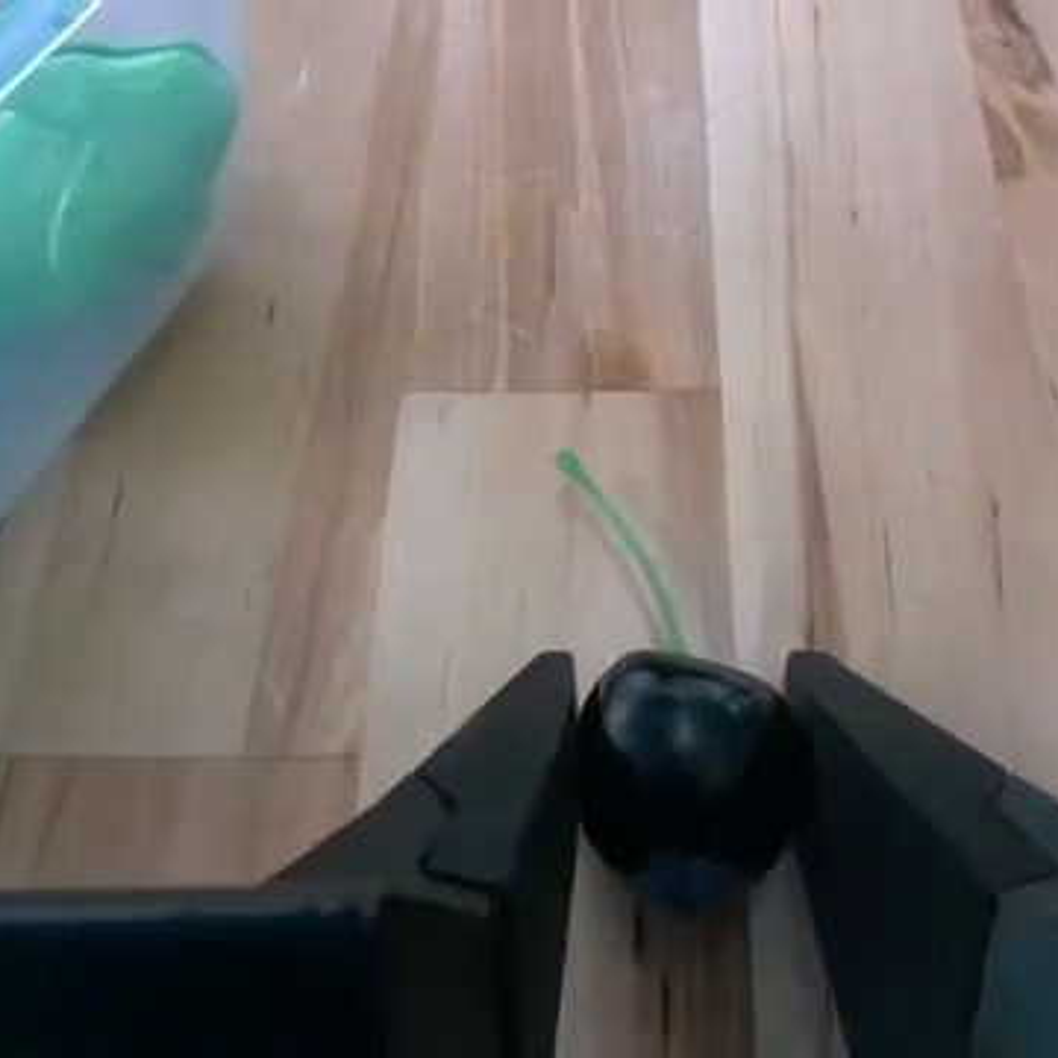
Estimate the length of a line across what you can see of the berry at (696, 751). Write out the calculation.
Physical size ≈ 2.5 cm
Endpoints: (696, 659), (696, 912)
Apparent size = 912 − 659 = 253 px
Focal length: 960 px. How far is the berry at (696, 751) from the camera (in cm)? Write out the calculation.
Distance from the camera = focal length × physical size / apparent size = 960 × 2.5 / 253 = 9.5 cm
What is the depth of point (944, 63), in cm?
15.5
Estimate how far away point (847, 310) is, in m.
0.14
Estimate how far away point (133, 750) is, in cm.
11.1
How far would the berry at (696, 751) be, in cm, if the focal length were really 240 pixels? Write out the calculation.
Distance from the camera = focal length × physical size / apparent size = 240 × 2.5 / 253 = 2.4 cm
